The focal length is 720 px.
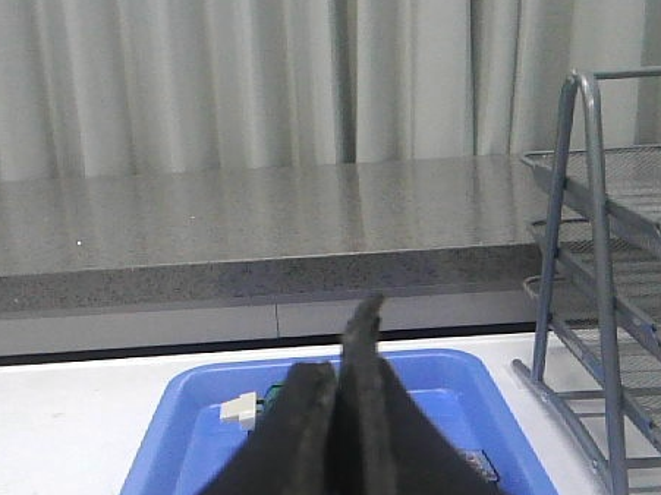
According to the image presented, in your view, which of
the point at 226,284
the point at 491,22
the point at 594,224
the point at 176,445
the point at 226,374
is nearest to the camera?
the point at 594,224

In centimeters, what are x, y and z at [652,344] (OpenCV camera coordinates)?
(17.7, 5.3, 39.6)

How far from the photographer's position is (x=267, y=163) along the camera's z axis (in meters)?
1.28

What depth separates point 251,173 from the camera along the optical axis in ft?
4.01

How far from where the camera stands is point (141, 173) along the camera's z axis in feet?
4.18

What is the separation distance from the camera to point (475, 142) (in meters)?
1.29

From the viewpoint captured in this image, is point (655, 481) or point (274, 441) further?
point (655, 481)

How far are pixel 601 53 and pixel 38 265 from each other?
3.215 feet

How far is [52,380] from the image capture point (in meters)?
0.69

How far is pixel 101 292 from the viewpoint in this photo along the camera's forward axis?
2.357 feet

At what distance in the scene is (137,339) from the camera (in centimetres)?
74.3

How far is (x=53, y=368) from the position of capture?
719 mm

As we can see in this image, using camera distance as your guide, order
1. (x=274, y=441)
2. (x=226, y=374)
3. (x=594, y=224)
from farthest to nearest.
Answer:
(x=226, y=374) > (x=594, y=224) > (x=274, y=441)

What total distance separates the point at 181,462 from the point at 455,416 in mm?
214

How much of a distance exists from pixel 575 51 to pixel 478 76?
0.17 meters

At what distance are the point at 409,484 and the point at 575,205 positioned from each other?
1.524 ft

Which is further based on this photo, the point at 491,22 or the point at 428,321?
the point at 491,22

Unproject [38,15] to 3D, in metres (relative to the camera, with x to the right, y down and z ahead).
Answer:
(-0.491, -0.392, 1.221)

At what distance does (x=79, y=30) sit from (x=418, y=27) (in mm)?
564

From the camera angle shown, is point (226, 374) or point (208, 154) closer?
point (226, 374)

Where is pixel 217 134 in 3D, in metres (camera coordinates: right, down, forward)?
(-0.202, -0.203, 1.287)

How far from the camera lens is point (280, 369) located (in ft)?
2.04

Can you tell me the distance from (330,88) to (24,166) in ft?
1.81
